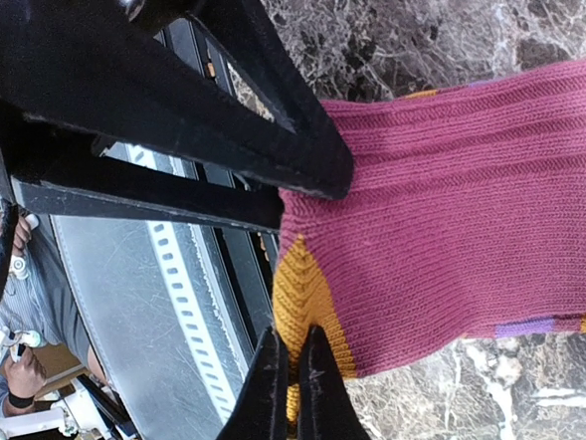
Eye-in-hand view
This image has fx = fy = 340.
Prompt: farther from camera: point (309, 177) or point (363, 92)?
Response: Point (363, 92) is farther.

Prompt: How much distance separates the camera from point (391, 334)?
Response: It's roughly 0.09 m from the lens.

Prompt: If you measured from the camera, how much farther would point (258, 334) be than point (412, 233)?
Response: By about 0.10 m.

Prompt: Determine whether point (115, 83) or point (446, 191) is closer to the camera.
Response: The closer one is point (115, 83).

